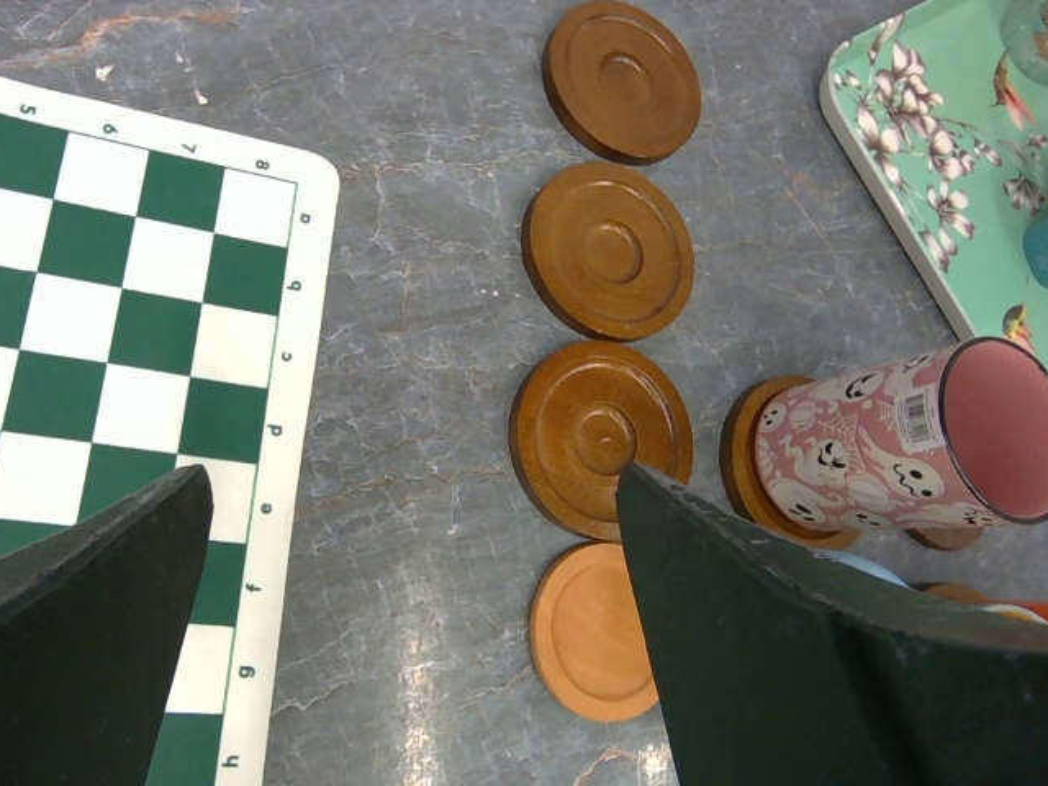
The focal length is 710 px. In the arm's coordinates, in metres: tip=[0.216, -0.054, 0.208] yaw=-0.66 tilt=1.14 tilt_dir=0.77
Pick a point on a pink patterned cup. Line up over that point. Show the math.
Pink patterned cup: pixel (924, 442)
Where the gripper would land: (292, 530)
Offset right in the image: about 0.261 m
Offset up in the image: about 0.036 m
Image right, in the arm's axes = (cos(yaw), sin(yaw)) = (cos(-0.66), sin(-0.66)) = (0.790, -0.613)
Image up, in the arm's axes = (-sin(yaw), cos(yaw)) = (0.613, 0.790)
Move = offset right * image right + offset up * image up = 0.261 * (0.790, -0.613) + 0.036 * (0.613, 0.790) = (0.228, -0.132) m
New position = tip + move = (0.216, -0.054) + (0.228, -0.132) = (0.444, -0.186) m
Length of the move = sqrt(0.228^2 + (-0.132)^2) = 0.263 m
Already lined up (within 0.02 m)? 0.263 >= 0.02, so no
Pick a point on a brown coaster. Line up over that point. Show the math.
Brown coaster: pixel (606, 238)
Where the gripper would land: (292, 530)
Offset right in the image: about 0.176 m
Offset up in the image: about 0.172 m
Image right, in the arm's axes = (cos(yaw), sin(yaw)) = (cos(-0.66), sin(-0.66)) = (0.790, -0.613)
Image up, in the arm's axes = (-sin(yaw), cos(yaw)) = (0.613, 0.790)
Move = offset right * image right + offset up * image up = 0.176 * (0.790, -0.613) + 0.172 * (0.613, 0.790) = (0.244, 0.028) m
New position = tip + move = (0.216, -0.054) + (0.244, 0.028) = (0.460, -0.026) m
Length of the move = sqrt(0.244^2 + 0.028^2) = 0.246 m
Already lined up (within 0.02 m)? 0.246 >= 0.02, so no
